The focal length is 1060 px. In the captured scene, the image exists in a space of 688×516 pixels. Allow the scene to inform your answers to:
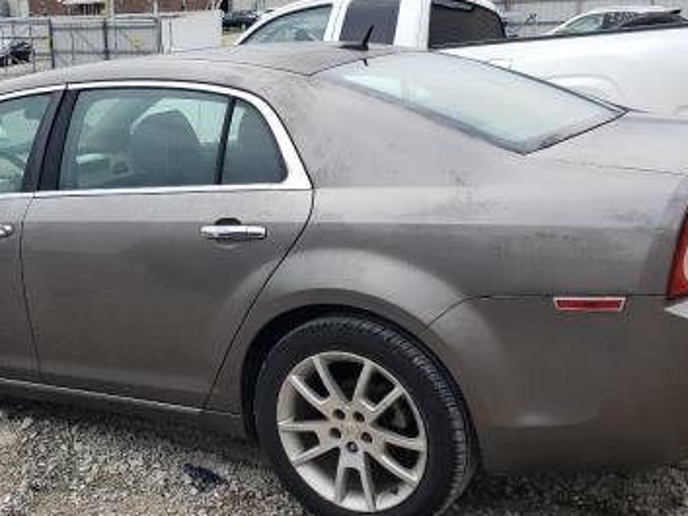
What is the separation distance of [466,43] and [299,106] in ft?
15.7

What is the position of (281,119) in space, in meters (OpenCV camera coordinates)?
(-0.21, -0.46, 3.53)

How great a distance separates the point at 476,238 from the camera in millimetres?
3094

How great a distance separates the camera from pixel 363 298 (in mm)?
3211

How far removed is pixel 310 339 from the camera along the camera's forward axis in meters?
3.33

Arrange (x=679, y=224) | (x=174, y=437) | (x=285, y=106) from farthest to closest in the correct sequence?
1. (x=174, y=437)
2. (x=285, y=106)
3. (x=679, y=224)

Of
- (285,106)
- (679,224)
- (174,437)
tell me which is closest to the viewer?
(679,224)

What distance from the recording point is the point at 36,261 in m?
3.87

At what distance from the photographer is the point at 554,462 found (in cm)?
318

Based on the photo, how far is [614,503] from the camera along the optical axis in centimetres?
366

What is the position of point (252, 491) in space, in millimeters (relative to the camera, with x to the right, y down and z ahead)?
(-332, 849, 3819)

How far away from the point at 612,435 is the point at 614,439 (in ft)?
0.05

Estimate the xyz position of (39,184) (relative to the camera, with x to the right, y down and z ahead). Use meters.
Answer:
(-1.16, -0.28, 3.98)

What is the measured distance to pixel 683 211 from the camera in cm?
298

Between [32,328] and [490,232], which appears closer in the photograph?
[490,232]

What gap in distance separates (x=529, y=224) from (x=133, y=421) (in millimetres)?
2102

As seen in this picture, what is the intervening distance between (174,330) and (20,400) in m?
1.40

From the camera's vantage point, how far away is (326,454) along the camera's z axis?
349 centimetres

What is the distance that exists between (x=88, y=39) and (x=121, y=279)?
29617mm

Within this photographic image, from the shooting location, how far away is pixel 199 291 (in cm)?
353

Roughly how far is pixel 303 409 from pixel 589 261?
106 cm

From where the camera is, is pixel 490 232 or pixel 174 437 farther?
pixel 174 437
